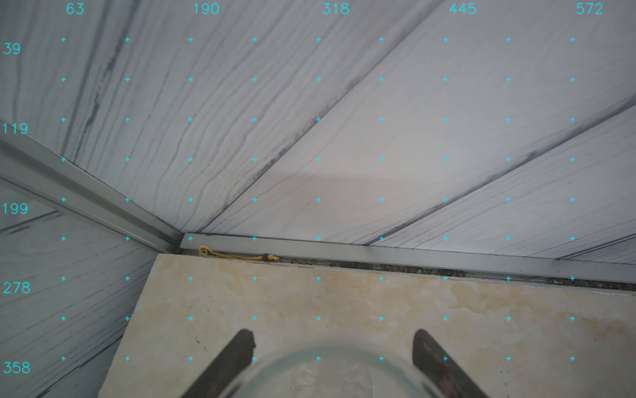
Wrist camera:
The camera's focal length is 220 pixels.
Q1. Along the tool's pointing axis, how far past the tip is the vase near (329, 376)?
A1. 5.9cm

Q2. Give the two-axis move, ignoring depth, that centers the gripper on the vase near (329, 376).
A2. 0.9cm to the right, 14.9cm down

